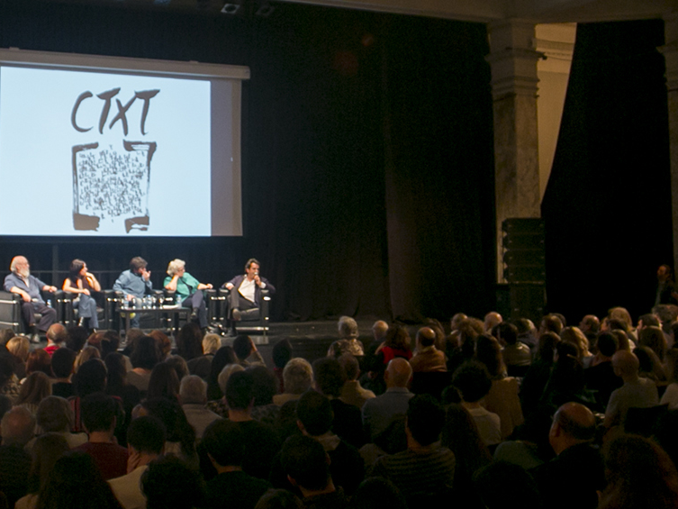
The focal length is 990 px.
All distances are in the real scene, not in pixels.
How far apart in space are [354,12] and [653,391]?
9212 millimetres

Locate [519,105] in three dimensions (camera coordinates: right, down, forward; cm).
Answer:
(204, -172, 1163)

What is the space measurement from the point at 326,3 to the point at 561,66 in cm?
409

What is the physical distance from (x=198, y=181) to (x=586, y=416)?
29.6 feet

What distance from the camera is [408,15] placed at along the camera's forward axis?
12.6 metres

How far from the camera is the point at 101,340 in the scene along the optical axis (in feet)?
19.2

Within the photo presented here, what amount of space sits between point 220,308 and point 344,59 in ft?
13.2

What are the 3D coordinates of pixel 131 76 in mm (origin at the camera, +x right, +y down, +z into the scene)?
(-2531, -2169, 11782)

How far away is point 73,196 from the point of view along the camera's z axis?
1142 cm

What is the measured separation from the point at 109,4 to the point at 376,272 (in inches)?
198

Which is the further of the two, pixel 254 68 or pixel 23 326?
pixel 254 68

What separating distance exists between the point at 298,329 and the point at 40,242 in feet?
10.7

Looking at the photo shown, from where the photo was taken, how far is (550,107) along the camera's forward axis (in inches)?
520

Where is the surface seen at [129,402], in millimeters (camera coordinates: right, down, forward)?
(-939, 655, 4411)

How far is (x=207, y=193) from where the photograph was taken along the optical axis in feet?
40.3

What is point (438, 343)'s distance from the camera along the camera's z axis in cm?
643

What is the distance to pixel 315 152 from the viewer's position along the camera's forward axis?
13330 millimetres

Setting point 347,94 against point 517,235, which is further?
point 347,94

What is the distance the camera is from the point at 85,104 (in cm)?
1144

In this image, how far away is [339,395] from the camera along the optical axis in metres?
4.70
